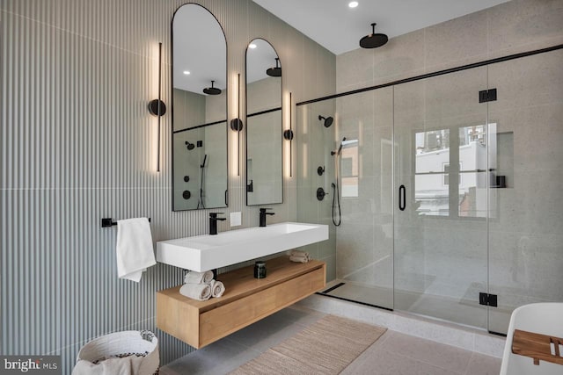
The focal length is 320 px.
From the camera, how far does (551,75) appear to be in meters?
2.46

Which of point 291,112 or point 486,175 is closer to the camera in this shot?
point 486,175

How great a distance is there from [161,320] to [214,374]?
491 millimetres

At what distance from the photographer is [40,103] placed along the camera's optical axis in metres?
1.59

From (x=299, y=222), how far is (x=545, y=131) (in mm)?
2209

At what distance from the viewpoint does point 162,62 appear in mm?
2105

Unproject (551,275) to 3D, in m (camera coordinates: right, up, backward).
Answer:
(2.04, -0.67, -2.41)

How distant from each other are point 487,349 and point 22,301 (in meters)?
2.90

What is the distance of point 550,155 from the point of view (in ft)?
8.14

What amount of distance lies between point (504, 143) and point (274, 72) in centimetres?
206

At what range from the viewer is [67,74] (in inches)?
66.4

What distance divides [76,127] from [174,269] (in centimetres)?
108

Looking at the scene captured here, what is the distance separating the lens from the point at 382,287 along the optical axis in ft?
10.2

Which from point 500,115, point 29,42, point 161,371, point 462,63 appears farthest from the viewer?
point 462,63

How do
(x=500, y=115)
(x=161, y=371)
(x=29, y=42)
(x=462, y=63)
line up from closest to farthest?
(x=29, y=42) < (x=161, y=371) < (x=500, y=115) < (x=462, y=63)

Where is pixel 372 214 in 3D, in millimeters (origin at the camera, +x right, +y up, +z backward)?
(932, -279, -3264)

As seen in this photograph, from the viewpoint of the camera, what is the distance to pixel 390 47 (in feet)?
11.7

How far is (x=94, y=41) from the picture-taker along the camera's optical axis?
1.79 meters

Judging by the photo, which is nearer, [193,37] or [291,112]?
[193,37]

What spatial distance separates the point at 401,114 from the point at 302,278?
1.74 metres

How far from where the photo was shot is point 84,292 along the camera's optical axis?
175 centimetres

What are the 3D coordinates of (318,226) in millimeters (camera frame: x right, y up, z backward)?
(317, -336, -2768)

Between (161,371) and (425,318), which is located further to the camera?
(425,318)
